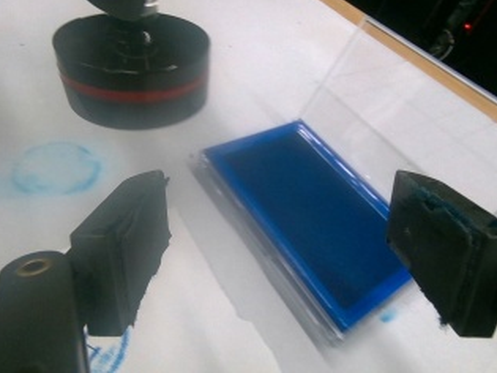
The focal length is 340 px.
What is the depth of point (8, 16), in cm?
31.0
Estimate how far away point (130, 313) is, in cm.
7.4
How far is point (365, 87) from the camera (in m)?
0.35
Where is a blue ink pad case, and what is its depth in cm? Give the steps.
Pixel: (314, 210)
Edge pixels: (260, 134), (376, 305)
Apparent span = sqrt((376 - 260)^2 + (305 - 134)^2) = 207 px
Physical span ≈ 13.0 cm
Depth = focal length * physical span / apparent span = 340 * 13.0 / 207 = 21.4 cm
